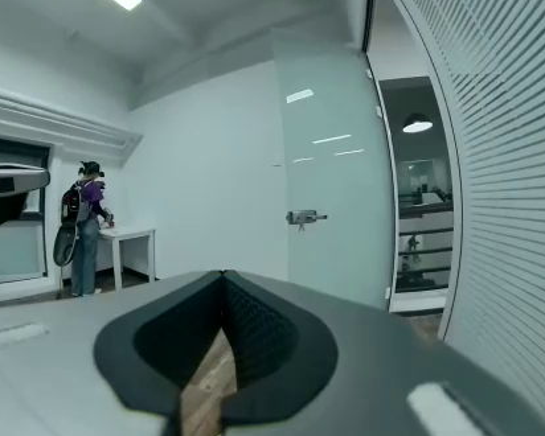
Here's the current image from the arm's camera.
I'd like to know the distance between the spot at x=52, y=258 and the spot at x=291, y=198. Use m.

I'd say 2.94 m.

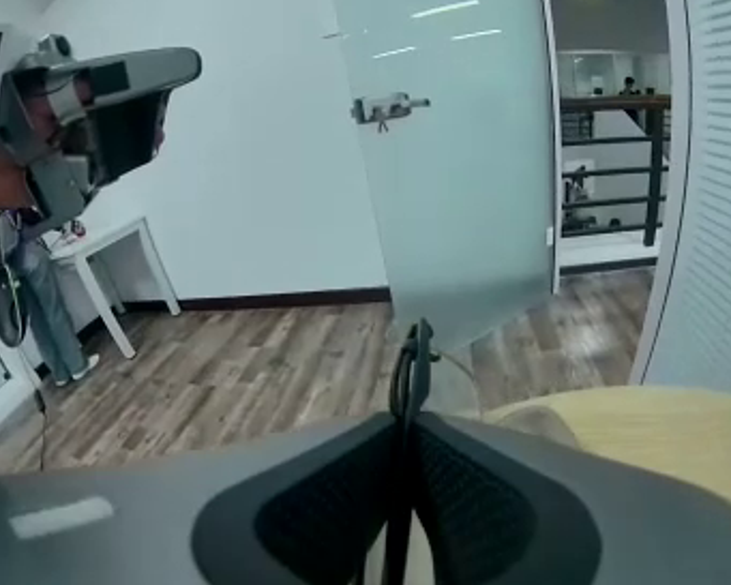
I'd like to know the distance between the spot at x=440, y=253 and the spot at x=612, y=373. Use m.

I'd say 0.84 m.

